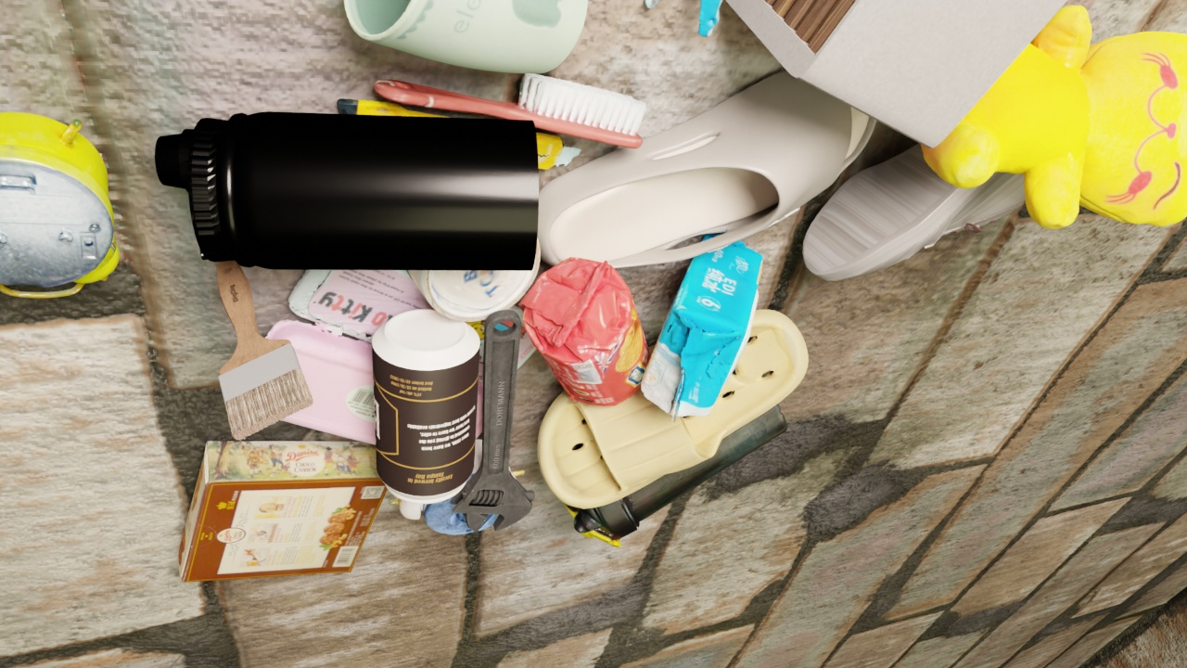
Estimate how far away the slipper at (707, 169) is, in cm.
59.0
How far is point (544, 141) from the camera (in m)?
0.522
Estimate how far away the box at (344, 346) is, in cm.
63.6
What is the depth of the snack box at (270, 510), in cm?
71.8
